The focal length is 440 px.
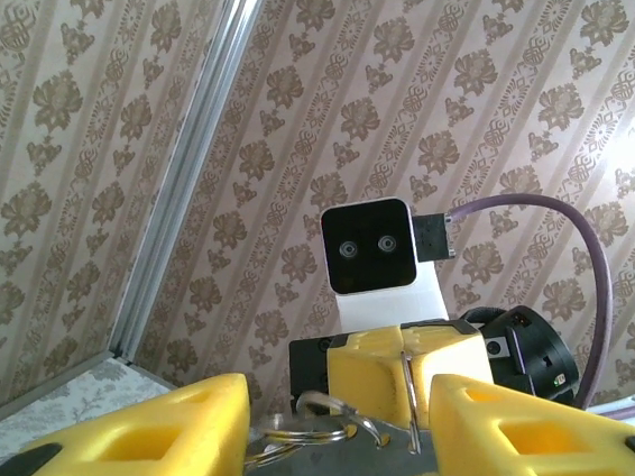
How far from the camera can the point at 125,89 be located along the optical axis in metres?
0.59

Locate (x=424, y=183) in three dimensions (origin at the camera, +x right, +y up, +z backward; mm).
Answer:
(177, 90, -716)

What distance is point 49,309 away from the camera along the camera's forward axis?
0.65 m

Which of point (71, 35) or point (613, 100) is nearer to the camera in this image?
point (71, 35)

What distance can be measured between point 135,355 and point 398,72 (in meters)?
0.73

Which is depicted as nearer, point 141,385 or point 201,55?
point 201,55

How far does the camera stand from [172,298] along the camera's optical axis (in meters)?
0.85

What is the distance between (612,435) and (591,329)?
0.75 meters

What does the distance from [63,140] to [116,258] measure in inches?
10.55

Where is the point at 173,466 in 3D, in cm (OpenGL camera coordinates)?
(-2.0, -3.1, -6.0)

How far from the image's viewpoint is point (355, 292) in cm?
20.2

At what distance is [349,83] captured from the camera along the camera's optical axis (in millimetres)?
721

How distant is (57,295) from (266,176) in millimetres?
371

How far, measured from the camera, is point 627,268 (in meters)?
0.66

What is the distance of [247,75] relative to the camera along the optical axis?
0.76 m

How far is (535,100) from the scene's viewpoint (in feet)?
2.17

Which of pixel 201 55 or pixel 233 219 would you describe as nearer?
pixel 201 55
